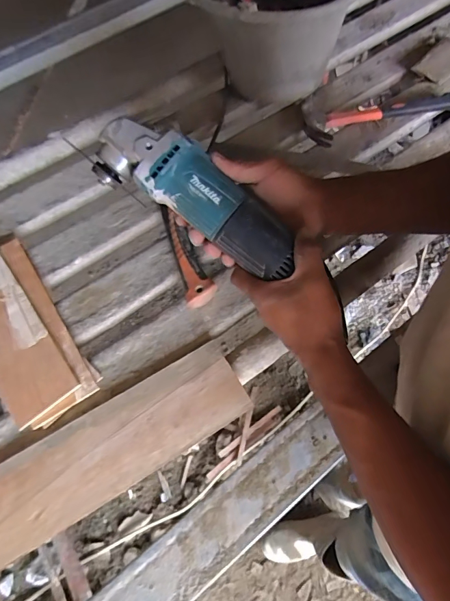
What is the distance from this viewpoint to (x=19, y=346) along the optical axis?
0.497 metres

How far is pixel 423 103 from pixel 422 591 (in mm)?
656

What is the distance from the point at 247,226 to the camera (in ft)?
1.206

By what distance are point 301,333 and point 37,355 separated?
1.085 ft

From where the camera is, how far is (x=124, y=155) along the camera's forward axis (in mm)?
363

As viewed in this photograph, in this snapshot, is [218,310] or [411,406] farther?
[218,310]

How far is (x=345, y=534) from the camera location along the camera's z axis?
0.763 m

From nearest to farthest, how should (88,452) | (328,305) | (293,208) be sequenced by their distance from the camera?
1. (328,305)
2. (293,208)
3. (88,452)

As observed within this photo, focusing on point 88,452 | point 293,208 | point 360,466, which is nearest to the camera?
point 360,466

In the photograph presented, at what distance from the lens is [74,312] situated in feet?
1.728

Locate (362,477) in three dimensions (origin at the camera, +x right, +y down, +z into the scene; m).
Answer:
(0.111, 0.142, 0.306)

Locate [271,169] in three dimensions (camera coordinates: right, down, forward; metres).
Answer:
(0.048, -0.133, 0.384)

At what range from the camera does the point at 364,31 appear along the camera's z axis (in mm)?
704

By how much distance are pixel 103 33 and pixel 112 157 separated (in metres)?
0.755

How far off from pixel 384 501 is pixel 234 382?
20.8cm

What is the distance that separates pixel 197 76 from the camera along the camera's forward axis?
0.692m

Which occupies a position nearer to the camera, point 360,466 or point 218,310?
point 360,466

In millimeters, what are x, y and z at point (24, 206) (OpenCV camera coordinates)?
(-301, -143, 600)

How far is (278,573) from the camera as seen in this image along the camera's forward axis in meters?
1.166

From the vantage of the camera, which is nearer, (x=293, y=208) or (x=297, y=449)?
(x=293, y=208)

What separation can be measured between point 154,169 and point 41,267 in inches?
11.21

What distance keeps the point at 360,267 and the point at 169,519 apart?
42.05 inches

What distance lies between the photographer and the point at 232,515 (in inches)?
18.62
